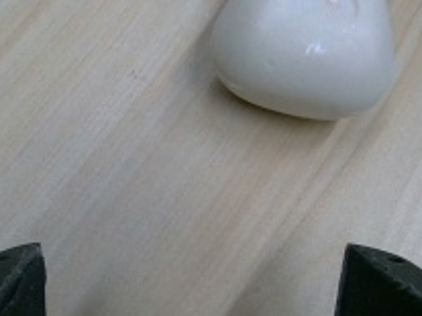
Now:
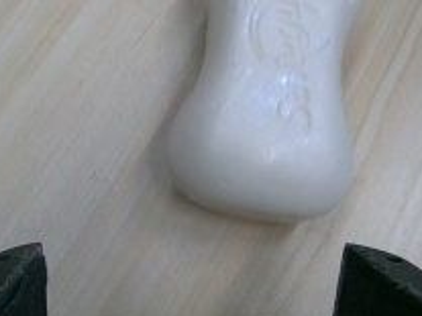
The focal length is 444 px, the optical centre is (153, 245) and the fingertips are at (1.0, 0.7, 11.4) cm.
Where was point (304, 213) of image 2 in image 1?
[346, 105]
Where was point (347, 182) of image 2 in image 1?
[390, 80]
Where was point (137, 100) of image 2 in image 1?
[180, 8]
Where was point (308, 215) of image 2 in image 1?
[350, 108]
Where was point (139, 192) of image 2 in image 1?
[177, 92]
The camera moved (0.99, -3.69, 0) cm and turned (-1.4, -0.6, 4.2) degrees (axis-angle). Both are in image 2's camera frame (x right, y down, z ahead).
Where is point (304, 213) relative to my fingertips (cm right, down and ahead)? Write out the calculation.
Match in image 1: (346, 105)
Lens distortion: small
Without the rotation = (346, 105) rotated by (1.4, 0.6, -4.2) degrees = (342, 78)
Disparity in y = 78 - 213 = -135 px
Pixels from centre = 78 - 245 = -167 px
Depth = (focal length × move down - pixels from centre × move ahead) / disparity = (444 × (-3.69) - (-167) × 0) / (-135) = (-1638.36 - 0) / (-135) = -1638.36 / (-135) = 12.1 cm
Right of the camera = (x - centre x) × depth / focal length = (304 - 153) × 12.1 / 444 = 4.1 cm
Down from the camera = (y - centre y) × depth / focal length = (213 - 245) × 12.1 / 444 = -0.9 cm
From the fingertips = (right, down, depth) - fingertips = (4.1, -0.9, 12.1) - (1.0, 0.7, 11.4) = (3.1, -1.6, 0.7) cm
Between the fingers? maybe
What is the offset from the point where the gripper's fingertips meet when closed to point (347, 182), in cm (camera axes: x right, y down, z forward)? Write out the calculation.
Match in image 1: (390, 80)
Lens distortion: small
Without the rotation = (390, 80) rotated by (1.4, 0.6, -4.2) degrees = (385, 49)
Disparity in y = 49 - 182 = -133 px
Pixels from centre = 49 - 245 = -196 px
Depth = (focal length × move down - pixels from centre × move ahead) / disparity = (444 × (-3.69) - (-196) × 0) / (-133) = (-1638.36 - 0) / (-133) = -1638.36 / (-133) = 12.3 cm
Right of the camera = (x - centre x) × depth / focal length = (347 - 153) × 12.3 / 444 = 5.4 cm
Down from the camera = (y - centre y) × depth / focal length = (182 - 245) × 12.3 / 444 = -1.7 cm
From the fingertips = (right, down, depth) - fingertips = (5.4, -1.7, 12.3) - (1.0, 0.7, 11.4) = (4.4, -2.4, 0.9) cm
Between the fingers? no
